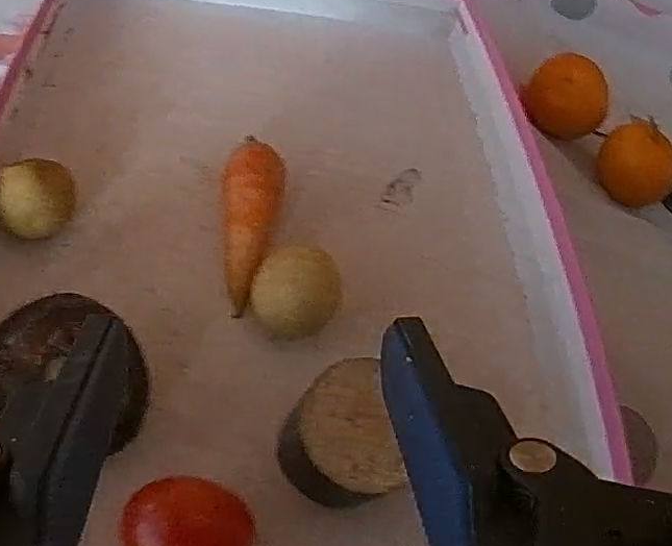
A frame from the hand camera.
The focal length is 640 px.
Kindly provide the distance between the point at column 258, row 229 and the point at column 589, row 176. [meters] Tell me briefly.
About 0.167 meters, straight-line.
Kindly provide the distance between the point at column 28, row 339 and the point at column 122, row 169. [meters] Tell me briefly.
About 0.084 meters, straight-line.
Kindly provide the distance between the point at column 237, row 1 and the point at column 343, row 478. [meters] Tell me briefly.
About 0.224 meters, straight-line.
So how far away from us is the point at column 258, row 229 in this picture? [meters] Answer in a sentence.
The depth is 0.196 meters.
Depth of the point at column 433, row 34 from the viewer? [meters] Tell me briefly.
Somewhere near 0.297 meters.
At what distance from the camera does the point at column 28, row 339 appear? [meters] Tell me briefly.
About 0.145 meters from the camera.
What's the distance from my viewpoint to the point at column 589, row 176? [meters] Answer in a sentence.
It's about 0.279 meters away.
